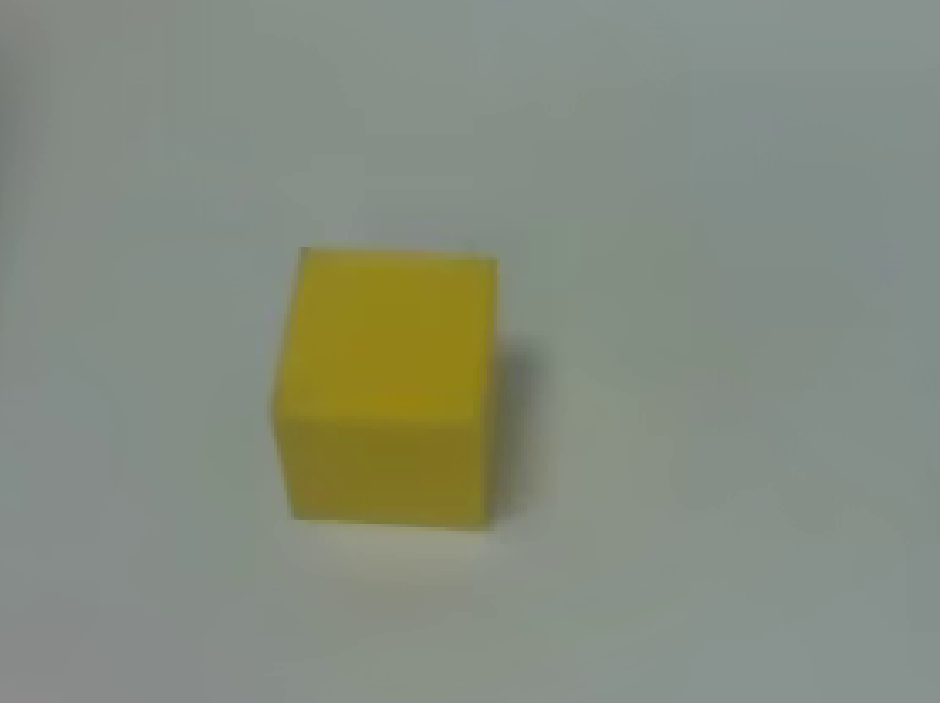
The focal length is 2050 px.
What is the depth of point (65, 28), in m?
0.494
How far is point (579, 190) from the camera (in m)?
0.460
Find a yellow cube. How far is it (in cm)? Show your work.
Pixel: (387, 366)
Edge pixels: (378, 520), (391, 250)
Size in the image = sqrt((391 - 378)^2 + (520 - 250)^2) = 270 px
True size: about 5.3 cm
Depth = focal length * true size / size in the image = 2050 * 5.3 / 270 = 40.2 cm
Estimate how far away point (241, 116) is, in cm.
47.5
